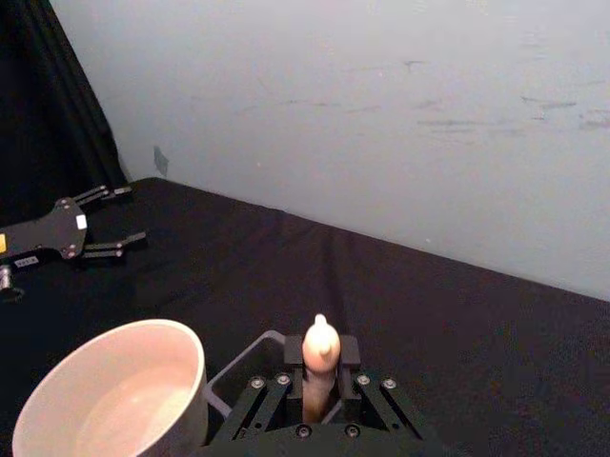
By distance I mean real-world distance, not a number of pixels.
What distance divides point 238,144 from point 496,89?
1.308 ft

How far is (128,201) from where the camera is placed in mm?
431

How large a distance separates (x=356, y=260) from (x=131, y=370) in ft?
0.890

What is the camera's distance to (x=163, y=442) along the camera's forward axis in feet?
0.763

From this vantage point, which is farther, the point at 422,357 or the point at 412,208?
the point at 412,208

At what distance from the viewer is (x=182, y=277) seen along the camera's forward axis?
1.664 ft

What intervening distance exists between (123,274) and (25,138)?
22.22 inches

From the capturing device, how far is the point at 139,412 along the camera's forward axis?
0.316 m

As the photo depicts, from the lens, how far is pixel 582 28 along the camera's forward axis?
0.273 metres

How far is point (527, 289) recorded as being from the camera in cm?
37.4

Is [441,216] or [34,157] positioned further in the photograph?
[34,157]

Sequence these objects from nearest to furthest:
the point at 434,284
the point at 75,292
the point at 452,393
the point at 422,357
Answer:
the point at 452,393 → the point at 422,357 → the point at 434,284 → the point at 75,292

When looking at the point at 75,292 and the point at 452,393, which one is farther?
the point at 75,292

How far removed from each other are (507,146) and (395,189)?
0.137 meters

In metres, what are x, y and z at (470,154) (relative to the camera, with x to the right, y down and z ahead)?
(0.167, -0.074, 0.372)

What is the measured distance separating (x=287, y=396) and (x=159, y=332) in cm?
22.5

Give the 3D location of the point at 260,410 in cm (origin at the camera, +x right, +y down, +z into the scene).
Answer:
(-1.3, 5.8, 11.9)

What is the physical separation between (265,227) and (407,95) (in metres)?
0.287

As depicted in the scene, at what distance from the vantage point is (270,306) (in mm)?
427

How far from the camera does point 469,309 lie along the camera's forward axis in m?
0.370

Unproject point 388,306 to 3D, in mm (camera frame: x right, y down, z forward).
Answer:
(90, 82, 395)

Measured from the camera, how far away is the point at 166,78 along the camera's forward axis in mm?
659

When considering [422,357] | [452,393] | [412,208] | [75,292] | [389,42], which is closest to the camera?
[452,393]
